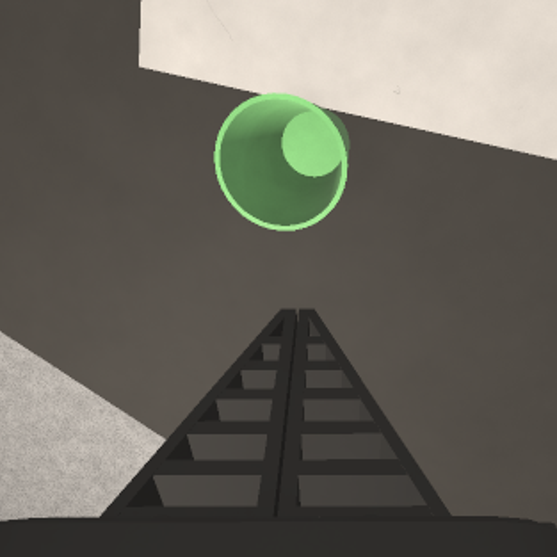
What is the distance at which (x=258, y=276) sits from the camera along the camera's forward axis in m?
0.389

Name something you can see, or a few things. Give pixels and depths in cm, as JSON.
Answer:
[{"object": "cup", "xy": [282, 161], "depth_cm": 32.9}]

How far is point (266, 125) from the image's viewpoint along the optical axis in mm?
291

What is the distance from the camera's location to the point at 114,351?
47.0cm

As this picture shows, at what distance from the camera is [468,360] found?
14.34 inches
